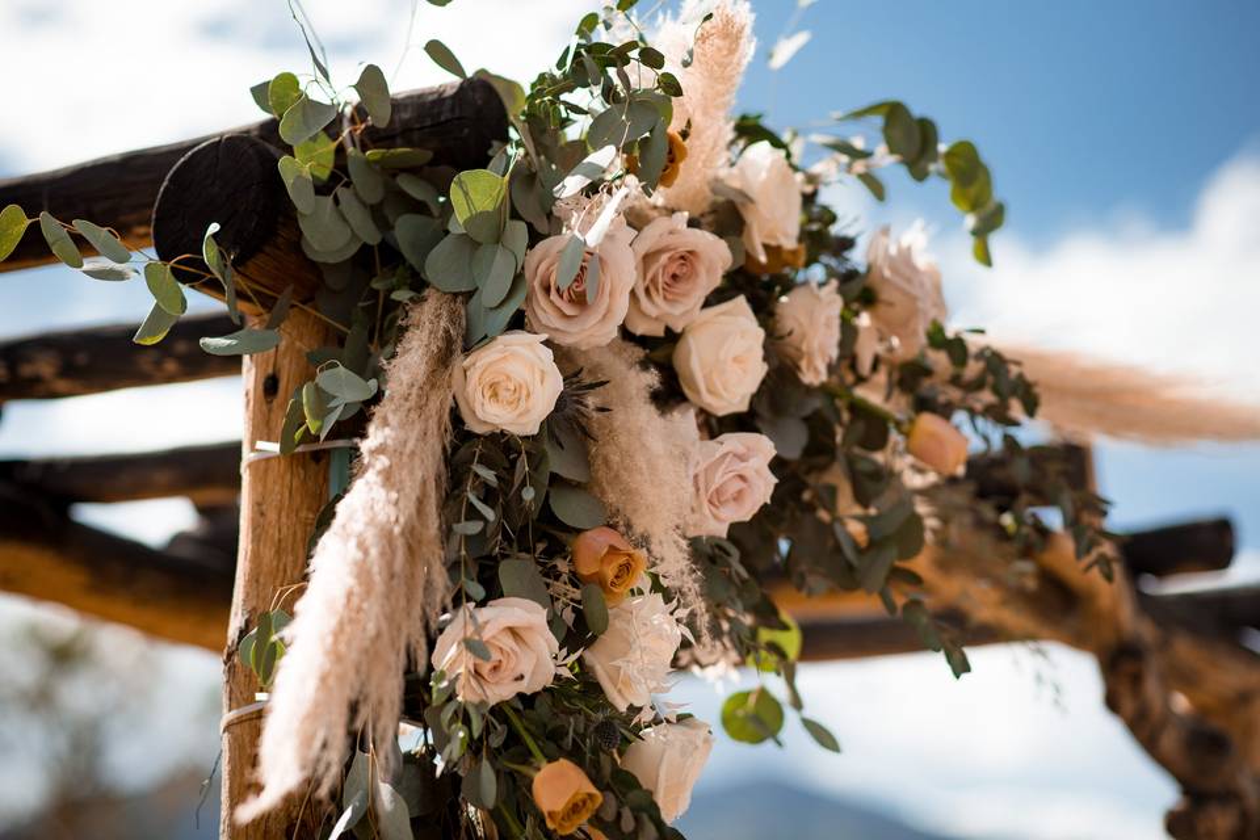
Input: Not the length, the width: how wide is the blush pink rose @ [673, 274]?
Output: 0.08 metres.
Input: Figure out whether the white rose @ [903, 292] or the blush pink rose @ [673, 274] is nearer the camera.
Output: The blush pink rose.
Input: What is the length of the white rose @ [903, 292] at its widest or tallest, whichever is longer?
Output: 0.11 metres.
